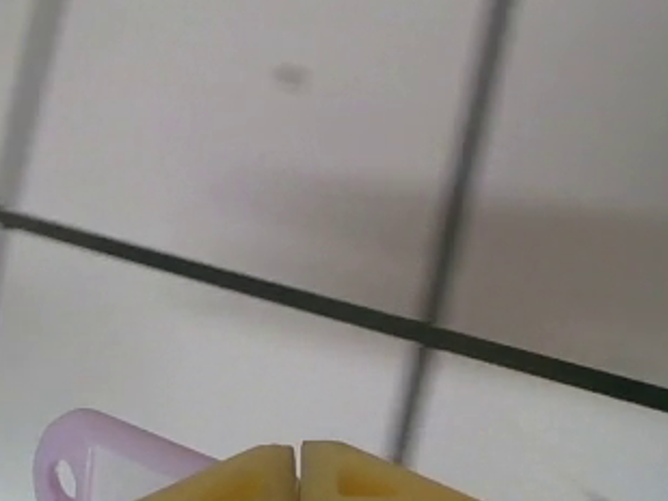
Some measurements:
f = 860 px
Point <591, 430> appears at a camera distance of 15.3 cm.
How much farther point <44, 39> is than point <524, 46> from the camera: 3.0 cm.
The actual distance between point <532, 283> and point <44, 39> is close to 11.8 cm.
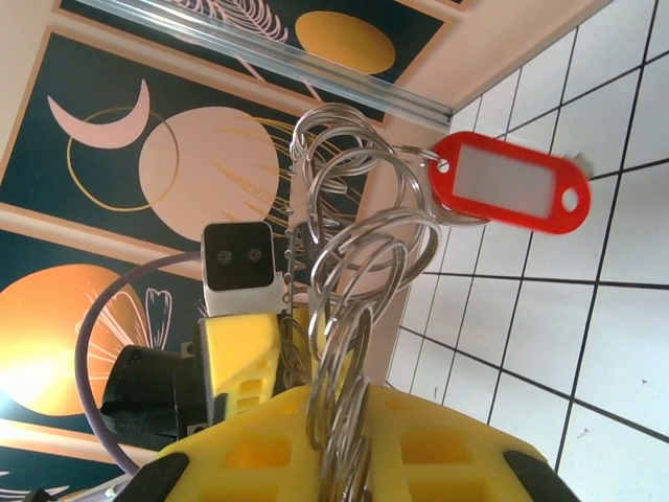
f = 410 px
Point <224, 49> appears at a camera distance of 76.0 cm.
The actual distance between point <440, 385> and point <381, 457> is close to 52.4 cm.
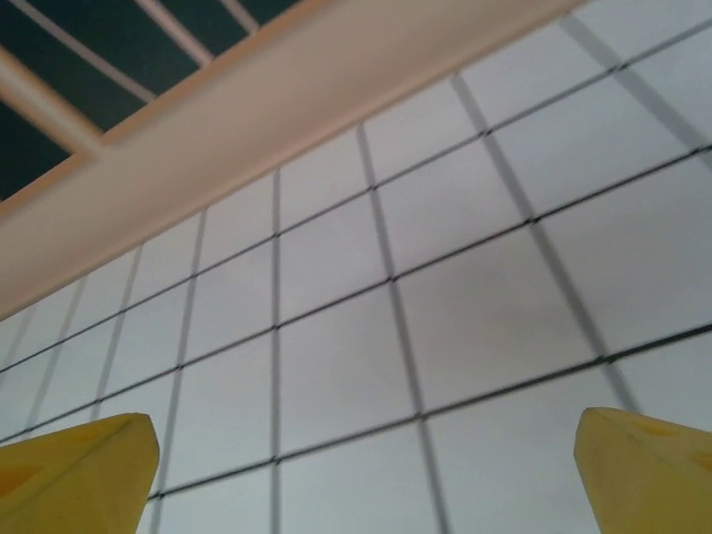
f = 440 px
Point <445, 67> appears at a camera distance of 42.3 cm.
The actual distance between point <445, 67> and point <66, 190> is close to 44.2 cm.
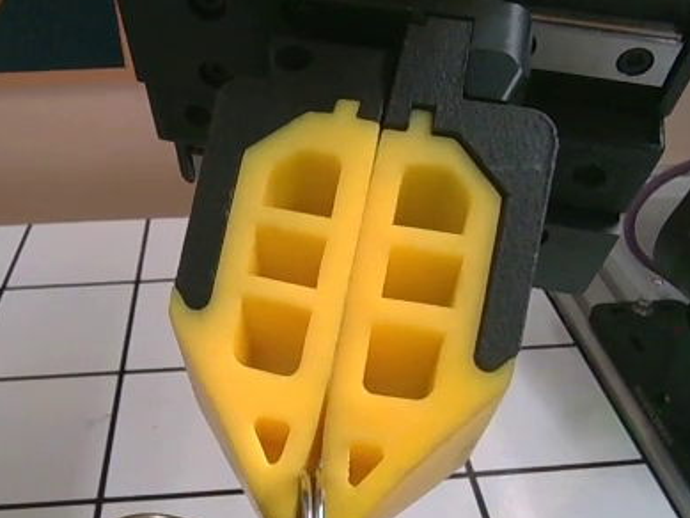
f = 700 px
Point <625, 446> appears at a camera distance of 40.0 cm.
The actual distance between point <509, 15> and point <281, 449> is close to 7.6 cm.
